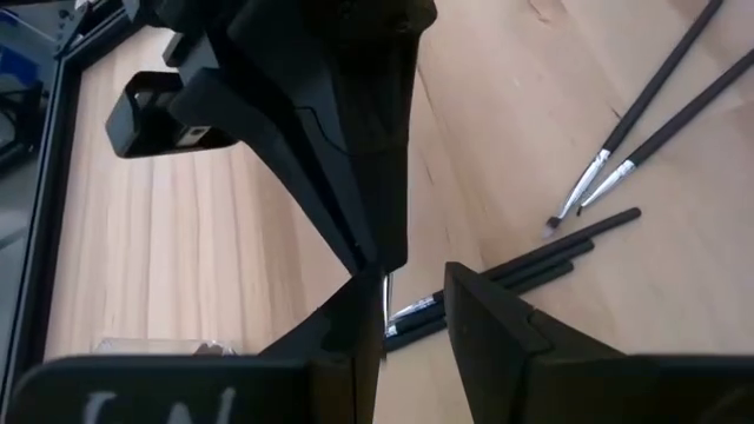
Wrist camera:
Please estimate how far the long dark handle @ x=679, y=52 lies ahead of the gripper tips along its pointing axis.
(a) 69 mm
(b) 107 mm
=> b
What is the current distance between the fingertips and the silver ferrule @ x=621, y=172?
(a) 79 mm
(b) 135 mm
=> b
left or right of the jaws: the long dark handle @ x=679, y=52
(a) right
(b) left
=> a
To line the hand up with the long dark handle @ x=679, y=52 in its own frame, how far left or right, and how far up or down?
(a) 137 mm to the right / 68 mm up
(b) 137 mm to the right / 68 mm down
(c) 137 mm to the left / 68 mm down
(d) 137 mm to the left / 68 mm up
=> a
